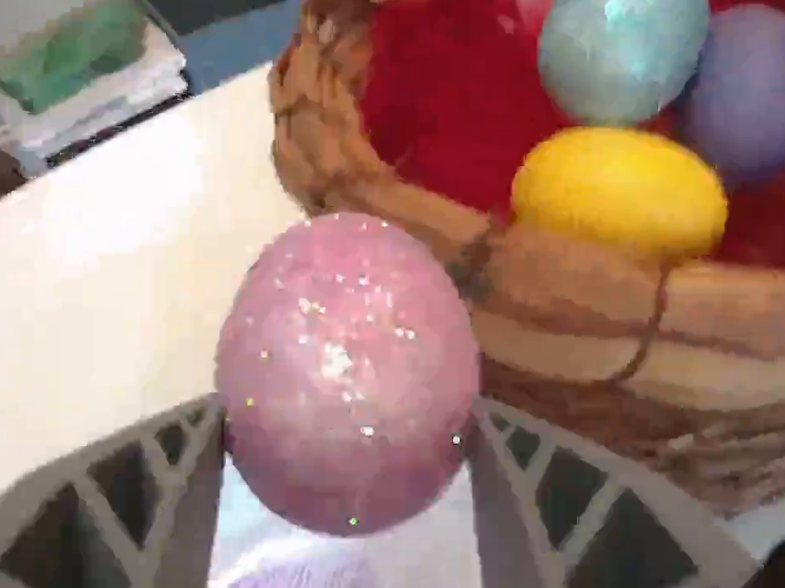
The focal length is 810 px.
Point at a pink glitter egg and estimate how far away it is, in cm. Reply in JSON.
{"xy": [348, 350], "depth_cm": 11.7}
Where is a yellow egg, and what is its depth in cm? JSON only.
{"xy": [629, 189], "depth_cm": 19.4}
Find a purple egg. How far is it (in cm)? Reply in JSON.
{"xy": [747, 120], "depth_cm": 20.5}
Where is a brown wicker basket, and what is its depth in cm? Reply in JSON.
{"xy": [732, 378], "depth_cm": 16.5}
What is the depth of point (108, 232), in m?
0.379
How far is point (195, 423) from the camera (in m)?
0.112
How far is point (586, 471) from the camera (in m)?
0.097
